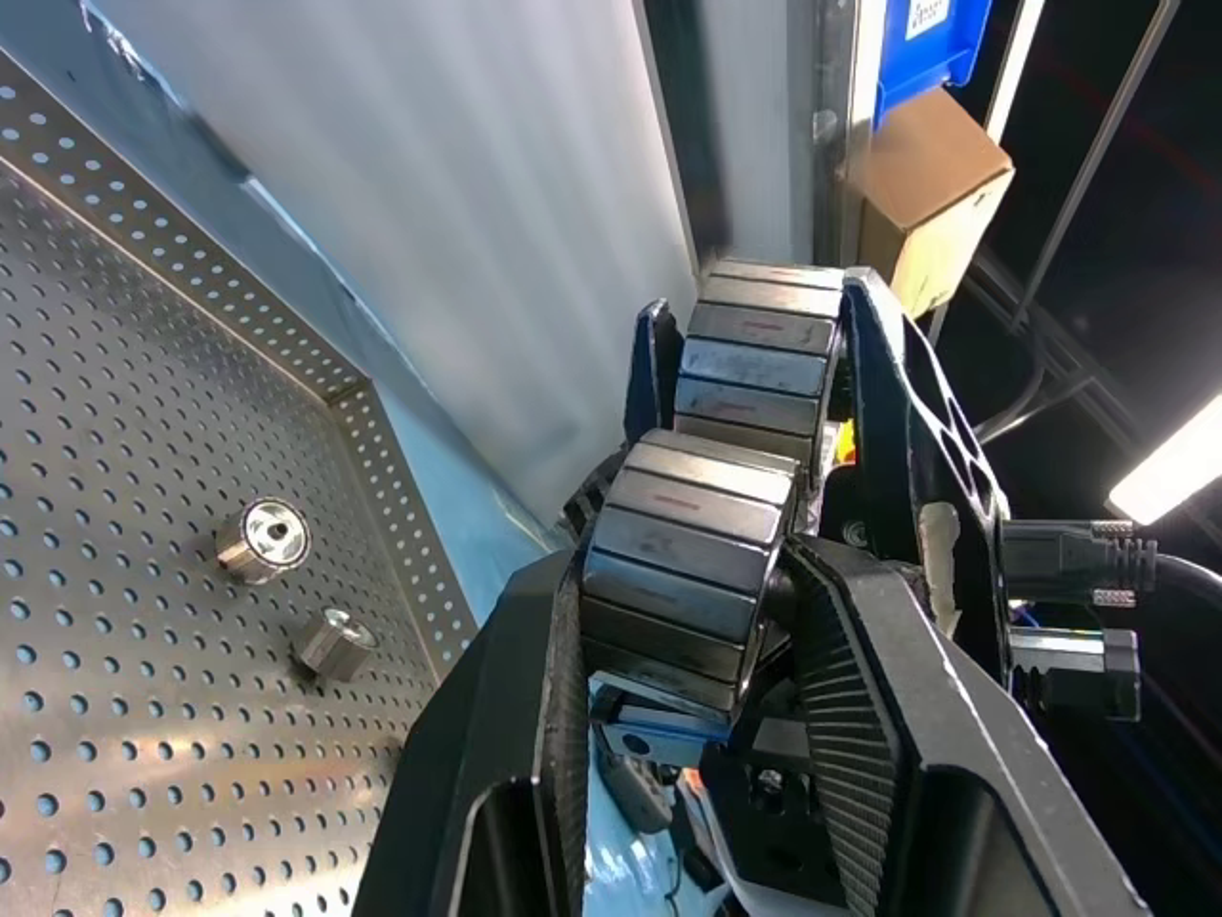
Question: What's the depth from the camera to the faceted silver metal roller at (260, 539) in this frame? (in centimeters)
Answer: Roughly 36cm

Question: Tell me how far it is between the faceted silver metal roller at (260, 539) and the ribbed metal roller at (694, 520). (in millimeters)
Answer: Roughly 318mm

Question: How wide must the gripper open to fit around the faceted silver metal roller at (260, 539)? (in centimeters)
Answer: Roughly 4cm

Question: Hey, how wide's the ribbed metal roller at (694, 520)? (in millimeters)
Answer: Roughly 22mm

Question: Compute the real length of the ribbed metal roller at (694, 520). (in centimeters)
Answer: Roughly 3cm

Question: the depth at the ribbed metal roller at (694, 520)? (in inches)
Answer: Roughly 4in

